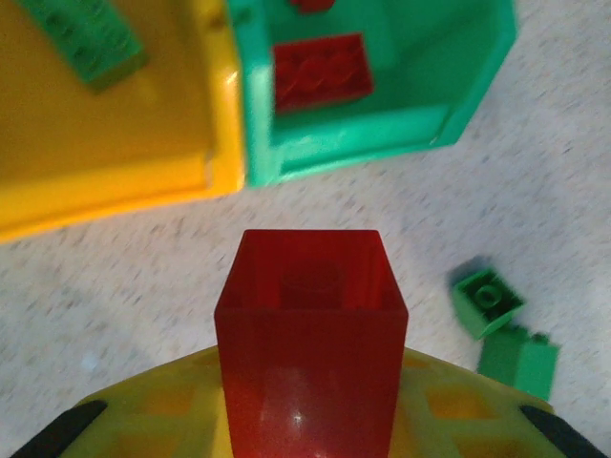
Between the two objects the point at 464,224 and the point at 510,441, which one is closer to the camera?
the point at 510,441

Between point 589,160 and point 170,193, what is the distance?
0.298 m

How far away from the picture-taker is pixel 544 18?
257 mm

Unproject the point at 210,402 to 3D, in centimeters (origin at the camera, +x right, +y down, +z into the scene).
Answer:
(-1.6, 3.0, 6.3)

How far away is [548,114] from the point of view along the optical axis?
0.864 ft

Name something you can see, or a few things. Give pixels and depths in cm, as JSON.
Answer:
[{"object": "yellow bin", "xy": [115, 134], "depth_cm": 18.2}]

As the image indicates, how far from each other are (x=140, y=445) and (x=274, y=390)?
23mm

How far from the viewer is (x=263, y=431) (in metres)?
0.073

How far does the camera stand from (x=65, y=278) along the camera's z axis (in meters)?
0.185

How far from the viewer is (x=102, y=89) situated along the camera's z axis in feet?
0.581

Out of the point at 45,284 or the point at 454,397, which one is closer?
the point at 454,397

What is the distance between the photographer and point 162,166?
15.3cm

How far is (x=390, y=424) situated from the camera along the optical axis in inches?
2.52

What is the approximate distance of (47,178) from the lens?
141mm

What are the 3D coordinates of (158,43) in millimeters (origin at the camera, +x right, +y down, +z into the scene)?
(-74, -93, 185)

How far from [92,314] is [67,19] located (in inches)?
5.43

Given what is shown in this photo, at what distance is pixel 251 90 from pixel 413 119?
9.0 centimetres

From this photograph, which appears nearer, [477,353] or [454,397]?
[454,397]
